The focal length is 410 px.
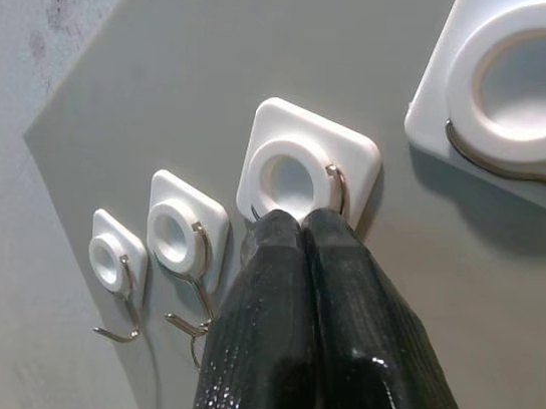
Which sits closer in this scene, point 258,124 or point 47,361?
point 258,124

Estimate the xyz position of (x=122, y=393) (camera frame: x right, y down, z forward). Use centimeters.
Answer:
(-9.0, 11.3, 24.1)

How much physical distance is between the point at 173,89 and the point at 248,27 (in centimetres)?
4.1

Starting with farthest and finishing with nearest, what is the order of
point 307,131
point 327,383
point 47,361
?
point 47,361 > point 307,131 > point 327,383

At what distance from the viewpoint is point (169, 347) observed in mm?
187

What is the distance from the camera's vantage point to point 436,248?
3.92 inches

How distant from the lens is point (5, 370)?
1.398ft

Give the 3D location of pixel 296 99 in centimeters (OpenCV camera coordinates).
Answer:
(0.7, -3.0, 11.7)

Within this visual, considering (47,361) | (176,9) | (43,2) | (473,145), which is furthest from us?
(47,361)

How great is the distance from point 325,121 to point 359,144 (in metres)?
0.01

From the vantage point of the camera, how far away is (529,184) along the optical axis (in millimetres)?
83

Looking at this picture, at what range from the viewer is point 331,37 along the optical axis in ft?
0.34

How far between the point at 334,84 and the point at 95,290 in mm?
185

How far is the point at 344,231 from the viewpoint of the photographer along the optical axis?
0.09 metres

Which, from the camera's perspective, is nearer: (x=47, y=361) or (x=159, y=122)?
(x=159, y=122)

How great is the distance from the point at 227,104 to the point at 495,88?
79 millimetres

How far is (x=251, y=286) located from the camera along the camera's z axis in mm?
66

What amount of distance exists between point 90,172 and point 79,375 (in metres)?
0.17

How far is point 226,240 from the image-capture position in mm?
146

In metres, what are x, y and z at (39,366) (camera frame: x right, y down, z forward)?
(-0.200, 0.139, 0.345)

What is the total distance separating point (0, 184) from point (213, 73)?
0.24m

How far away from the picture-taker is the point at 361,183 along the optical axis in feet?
0.35
